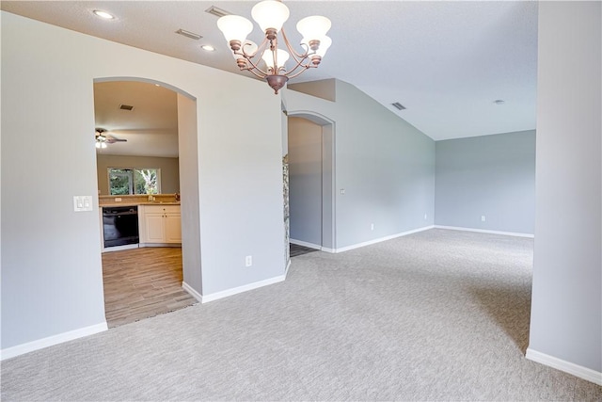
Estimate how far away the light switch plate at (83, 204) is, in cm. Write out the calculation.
Opposite edges: (73, 203), (92, 203)
Real size ≈ 16.1 cm
Apparent size = 92 - 73 = 19 px
Focal length ≈ 300 px
Distance = focal length × real size / apparent size = 300 × 16.1 / 19 = 254.2 cm
